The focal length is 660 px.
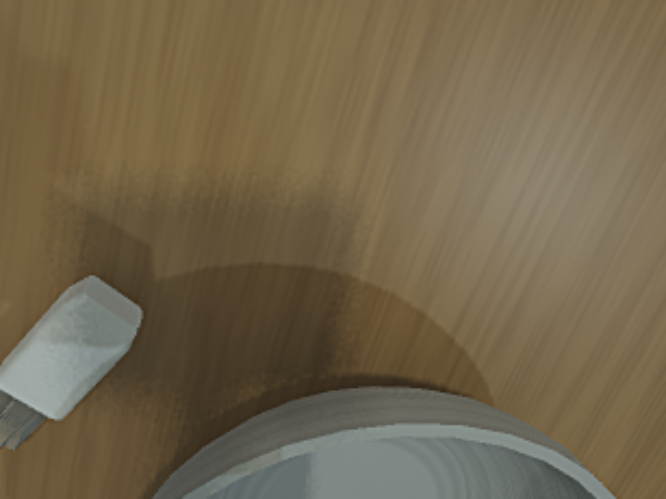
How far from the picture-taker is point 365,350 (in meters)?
0.167

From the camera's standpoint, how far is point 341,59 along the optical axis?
13.6 centimetres

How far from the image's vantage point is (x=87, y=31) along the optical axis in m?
0.127

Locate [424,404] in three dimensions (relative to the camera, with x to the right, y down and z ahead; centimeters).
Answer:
(1.8, 3.1, 13.1)

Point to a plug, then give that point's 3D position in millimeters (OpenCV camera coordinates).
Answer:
[59, 361], at (-60, 25, 142)

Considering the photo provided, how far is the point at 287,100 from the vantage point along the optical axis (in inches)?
5.44

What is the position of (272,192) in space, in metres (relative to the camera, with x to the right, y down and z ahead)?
(-0.013, -0.013, 0.146)

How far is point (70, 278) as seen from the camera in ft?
0.482

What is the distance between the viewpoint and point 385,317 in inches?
6.44

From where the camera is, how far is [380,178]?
0.487 feet

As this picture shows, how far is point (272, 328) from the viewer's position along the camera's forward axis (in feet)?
0.525
